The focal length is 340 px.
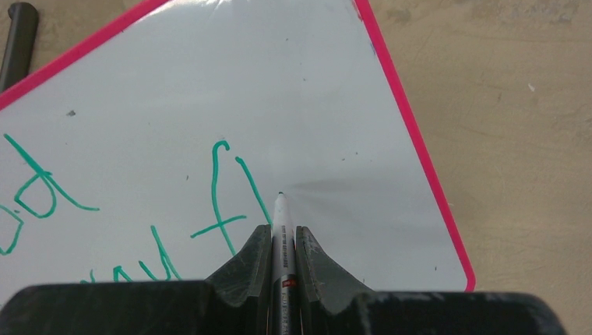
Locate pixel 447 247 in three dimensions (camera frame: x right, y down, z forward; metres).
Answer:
(0.103, 0.054, 0.229)

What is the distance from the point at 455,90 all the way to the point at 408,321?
1.032ft

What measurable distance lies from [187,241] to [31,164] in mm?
95

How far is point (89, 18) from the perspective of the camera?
42.3 cm

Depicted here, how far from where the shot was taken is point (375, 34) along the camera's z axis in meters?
0.171

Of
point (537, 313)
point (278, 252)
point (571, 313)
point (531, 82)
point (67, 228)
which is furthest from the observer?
point (531, 82)

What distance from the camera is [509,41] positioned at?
0.303 metres

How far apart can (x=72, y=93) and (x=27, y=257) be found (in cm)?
11.3

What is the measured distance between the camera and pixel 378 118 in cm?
18.8

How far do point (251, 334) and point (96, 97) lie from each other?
0.156m

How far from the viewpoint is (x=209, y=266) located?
0.218 m

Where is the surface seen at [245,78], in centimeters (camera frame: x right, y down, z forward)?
(-2.6, -4.5, 17.3)

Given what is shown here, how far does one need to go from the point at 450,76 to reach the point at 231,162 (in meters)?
0.226

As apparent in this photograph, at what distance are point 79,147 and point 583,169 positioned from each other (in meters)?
0.362

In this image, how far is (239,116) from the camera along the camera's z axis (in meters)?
0.181

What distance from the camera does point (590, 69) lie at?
0.936 feet

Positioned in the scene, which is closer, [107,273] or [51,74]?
[51,74]

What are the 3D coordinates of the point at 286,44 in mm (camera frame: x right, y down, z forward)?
(-5, -61, 169)

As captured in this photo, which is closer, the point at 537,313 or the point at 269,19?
the point at 537,313

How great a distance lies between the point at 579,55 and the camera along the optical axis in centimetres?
28.9

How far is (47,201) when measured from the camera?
19.0cm

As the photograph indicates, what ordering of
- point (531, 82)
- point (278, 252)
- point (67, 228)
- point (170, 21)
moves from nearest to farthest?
point (278, 252)
point (170, 21)
point (67, 228)
point (531, 82)

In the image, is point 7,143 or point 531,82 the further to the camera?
point 531,82
